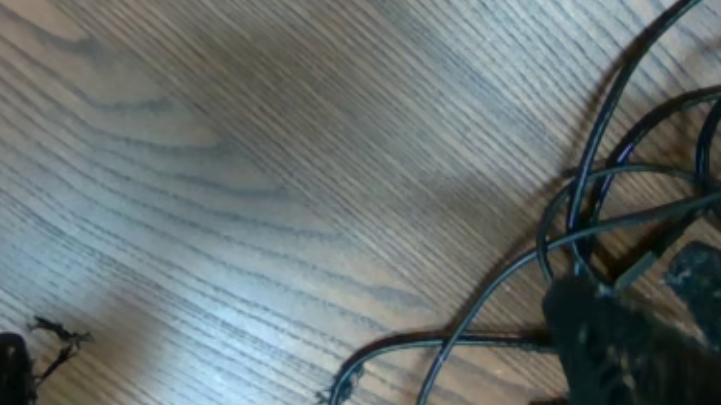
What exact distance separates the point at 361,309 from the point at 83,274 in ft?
0.417

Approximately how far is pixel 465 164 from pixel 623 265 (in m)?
0.085

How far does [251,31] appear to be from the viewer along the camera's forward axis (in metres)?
0.250

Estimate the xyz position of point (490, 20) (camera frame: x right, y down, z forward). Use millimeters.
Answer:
(52, -74, 249)

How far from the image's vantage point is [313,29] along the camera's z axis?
250mm

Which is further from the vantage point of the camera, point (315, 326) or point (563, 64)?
point (315, 326)

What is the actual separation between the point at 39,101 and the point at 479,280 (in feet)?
0.676

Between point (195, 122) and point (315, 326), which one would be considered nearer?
point (195, 122)

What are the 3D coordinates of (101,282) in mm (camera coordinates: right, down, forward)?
(-118, 36, 286)

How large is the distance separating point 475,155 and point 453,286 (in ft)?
0.200

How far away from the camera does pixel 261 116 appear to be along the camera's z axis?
262mm

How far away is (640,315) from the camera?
172 millimetres

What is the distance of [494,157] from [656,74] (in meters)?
0.074

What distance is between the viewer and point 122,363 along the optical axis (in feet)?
0.982

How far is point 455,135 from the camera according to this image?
0.265m

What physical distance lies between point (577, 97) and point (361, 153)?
0.093 meters

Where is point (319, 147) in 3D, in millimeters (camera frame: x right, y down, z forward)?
(-18, -24, 266)

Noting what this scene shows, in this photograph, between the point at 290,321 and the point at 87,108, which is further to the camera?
the point at 290,321

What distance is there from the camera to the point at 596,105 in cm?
26.0

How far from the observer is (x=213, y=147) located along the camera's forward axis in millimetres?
266

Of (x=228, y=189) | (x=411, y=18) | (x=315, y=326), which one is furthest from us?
(x=315, y=326)

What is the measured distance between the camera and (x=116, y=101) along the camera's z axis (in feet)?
0.851

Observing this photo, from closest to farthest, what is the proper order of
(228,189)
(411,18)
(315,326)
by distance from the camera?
(411,18), (228,189), (315,326)
